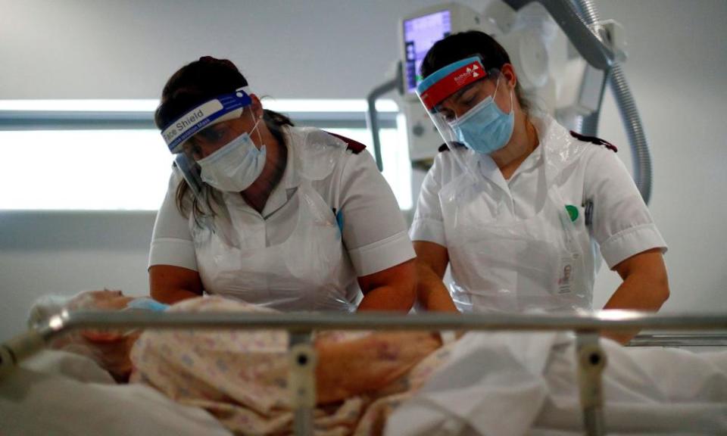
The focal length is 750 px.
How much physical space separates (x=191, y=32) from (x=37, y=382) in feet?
9.24

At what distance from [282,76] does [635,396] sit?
9.35 ft

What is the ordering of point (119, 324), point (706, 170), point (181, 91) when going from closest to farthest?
point (119, 324)
point (181, 91)
point (706, 170)

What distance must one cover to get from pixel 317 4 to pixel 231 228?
89.7 inches

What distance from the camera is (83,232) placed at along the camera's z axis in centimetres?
367

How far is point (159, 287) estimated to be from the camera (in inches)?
68.7

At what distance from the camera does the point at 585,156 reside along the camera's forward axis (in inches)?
73.7

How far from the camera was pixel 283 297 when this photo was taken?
167 centimetres

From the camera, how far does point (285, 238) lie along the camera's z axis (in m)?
1.68

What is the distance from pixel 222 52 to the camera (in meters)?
3.62

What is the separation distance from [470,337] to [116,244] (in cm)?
290

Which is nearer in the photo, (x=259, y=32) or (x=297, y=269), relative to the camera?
(x=297, y=269)

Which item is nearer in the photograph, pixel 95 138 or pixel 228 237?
pixel 228 237

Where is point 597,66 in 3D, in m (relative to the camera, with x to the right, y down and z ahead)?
(0.83, -0.54, 2.63)

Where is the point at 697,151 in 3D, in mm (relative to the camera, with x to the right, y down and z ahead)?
(1535, -304, 3422)

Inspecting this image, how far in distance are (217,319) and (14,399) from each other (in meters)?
0.31

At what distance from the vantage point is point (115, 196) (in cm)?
376

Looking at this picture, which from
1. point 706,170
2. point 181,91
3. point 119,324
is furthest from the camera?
point 706,170

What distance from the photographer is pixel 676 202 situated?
343cm

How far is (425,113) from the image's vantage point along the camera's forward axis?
2.71 metres

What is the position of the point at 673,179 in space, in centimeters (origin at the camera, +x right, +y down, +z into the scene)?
(143, -18, 344)

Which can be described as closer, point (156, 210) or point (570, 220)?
point (570, 220)

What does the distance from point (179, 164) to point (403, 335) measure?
2.52 feet
